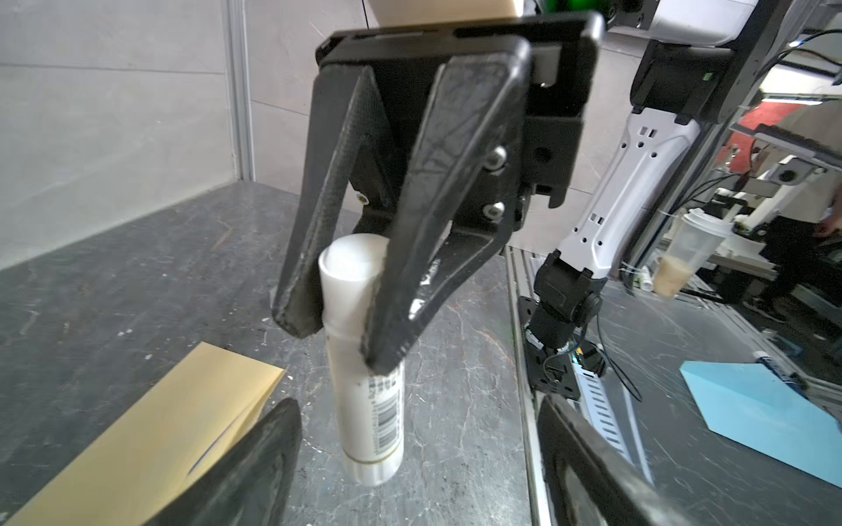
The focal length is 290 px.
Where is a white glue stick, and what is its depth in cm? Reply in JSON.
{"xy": [369, 410], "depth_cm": 9.3}
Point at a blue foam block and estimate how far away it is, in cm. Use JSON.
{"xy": [765, 410], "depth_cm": 45.8}
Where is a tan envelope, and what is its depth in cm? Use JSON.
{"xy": [150, 433], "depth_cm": 27.5}
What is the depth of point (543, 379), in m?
0.416
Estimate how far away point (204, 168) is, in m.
0.690
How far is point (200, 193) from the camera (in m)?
0.693
